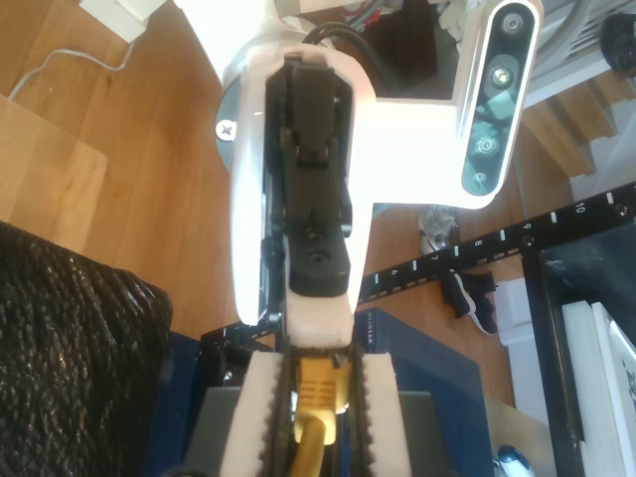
Query: What's the z-distance of point (575, 83) from the camera (m)? Round it. Just the number.
Result: 3.3
Query: What distance separates point (36, 75) from the camera (m)? Round it. Just the number.
Result: 1.7
Query: Give me the range from the camera to point (612, 73). Measure in m. Round it. Just the number.
Result: 3.5
Query: Given point (341, 370) and point (578, 143), return the one closer to the camera.
Result: point (341, 370)
Query: Say how far point (587, 348) is from point (612, 73). Measure in m. Round it. Just the number.
Result: 3.5
Query: How far does the camera sit from point (587, 348) (m)? Round it. Just the number.
Result: 0.5
Query: Along the viewing direction, how far away is point (18, 234) (m)? Round it. Just the number.
Result: 0.5
Query: Roughly how far is point (578, 143) from point (341, 370) in the actual scene (m)? Round it. Just the number.
Result: 4.0
